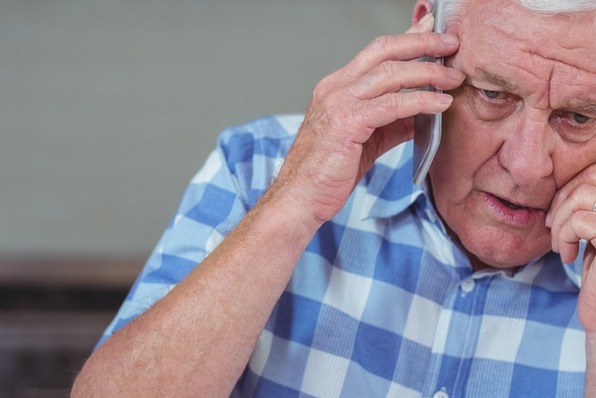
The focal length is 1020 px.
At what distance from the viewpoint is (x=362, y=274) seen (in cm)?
134

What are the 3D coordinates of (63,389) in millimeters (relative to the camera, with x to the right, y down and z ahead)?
(-658, 536, 2927)

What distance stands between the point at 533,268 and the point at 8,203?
7.88ft

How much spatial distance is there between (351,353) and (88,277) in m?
2.09

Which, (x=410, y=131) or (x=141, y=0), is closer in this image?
(x=410, y=131)

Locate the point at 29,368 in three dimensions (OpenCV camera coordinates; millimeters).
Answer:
(-752, 477, 2923)

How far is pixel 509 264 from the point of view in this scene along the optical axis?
1297 millimetres

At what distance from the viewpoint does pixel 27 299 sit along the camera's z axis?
10.4 ft

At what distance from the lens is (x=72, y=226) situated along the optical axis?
3.44 m

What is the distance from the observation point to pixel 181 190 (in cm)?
348

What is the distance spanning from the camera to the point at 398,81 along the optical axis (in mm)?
1140

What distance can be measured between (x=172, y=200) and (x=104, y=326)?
63 cm

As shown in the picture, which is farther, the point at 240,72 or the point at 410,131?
the point at 240,72

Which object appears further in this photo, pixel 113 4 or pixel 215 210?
pixel 113 4

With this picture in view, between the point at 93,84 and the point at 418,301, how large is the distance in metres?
2.27

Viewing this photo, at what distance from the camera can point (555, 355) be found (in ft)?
4.40

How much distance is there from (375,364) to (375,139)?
29 cm

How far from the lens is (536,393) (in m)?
1.33

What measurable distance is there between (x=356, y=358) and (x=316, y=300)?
89 mm

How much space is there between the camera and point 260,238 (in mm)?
1169

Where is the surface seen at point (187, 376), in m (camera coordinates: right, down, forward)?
(-0.12, 0.20, 1.16)
